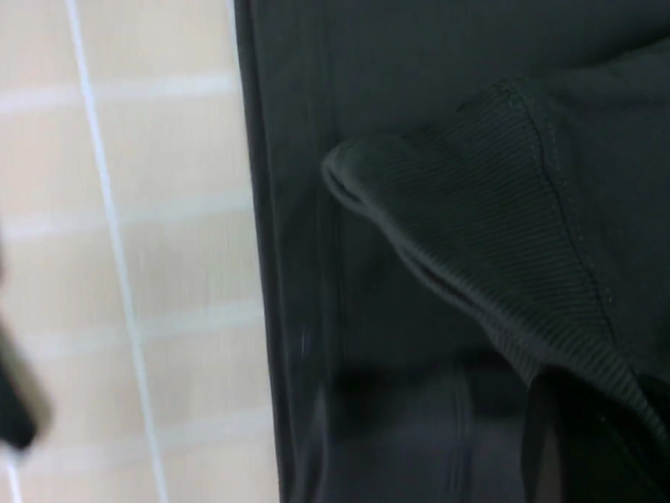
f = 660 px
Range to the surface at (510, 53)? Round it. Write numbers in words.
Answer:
Twenty-one centimetres.
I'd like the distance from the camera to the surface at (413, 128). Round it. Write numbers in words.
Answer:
Twenty-one centimetres.
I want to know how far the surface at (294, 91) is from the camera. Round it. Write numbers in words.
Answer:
Twenty-one centimetres.
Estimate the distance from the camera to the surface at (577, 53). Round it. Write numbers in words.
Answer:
Twenty-two centimetres.
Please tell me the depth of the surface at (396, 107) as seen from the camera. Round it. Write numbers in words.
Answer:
Twenty-one centimetres.
